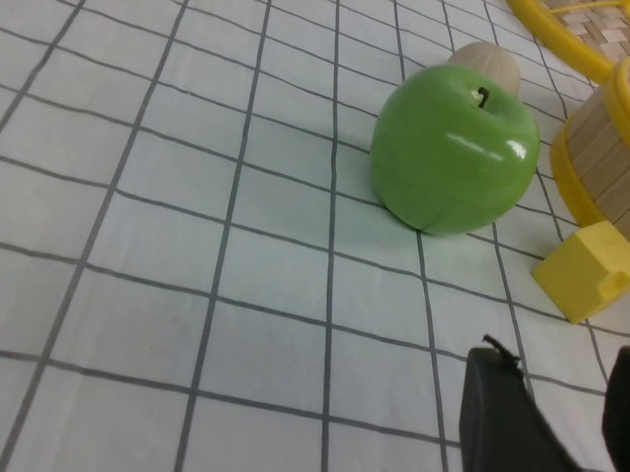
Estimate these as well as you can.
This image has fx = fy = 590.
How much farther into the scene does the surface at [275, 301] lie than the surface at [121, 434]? roughly 55mm
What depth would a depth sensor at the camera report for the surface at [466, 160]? roughly 260mm
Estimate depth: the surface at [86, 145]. roughly 256mm
